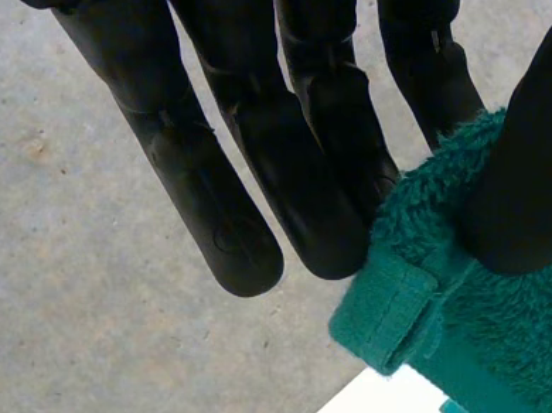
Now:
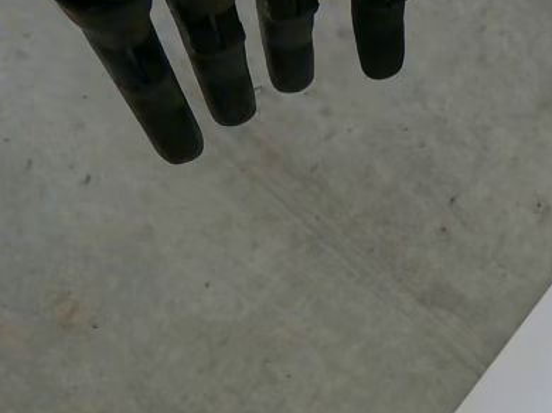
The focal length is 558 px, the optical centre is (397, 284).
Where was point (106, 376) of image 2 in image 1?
[69, 225]
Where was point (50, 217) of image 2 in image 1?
[29, 46]
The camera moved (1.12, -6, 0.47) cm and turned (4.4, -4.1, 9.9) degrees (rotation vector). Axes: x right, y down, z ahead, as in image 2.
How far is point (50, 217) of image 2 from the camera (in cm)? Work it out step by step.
Match in image 1: (29, 46)
Lens distortion: small
With the camera's turn undone = (29, 46) rotated by (-4.4, 4.1, -9.9) degrees = (63, 162)
Shift in y = 162 − 217 = -55 px
Pixels from centre = 162 − 284 = -122 px
Depth = (focal length × move down − pixels from centre × move ahead) ÷ shift = (558 × (-6) − (-122) × 0.47) ÷ (-55) = (-3348 − (-57.34)) ÷ (-55) = -3290.66 ÷ (-55) = 59.8 cm
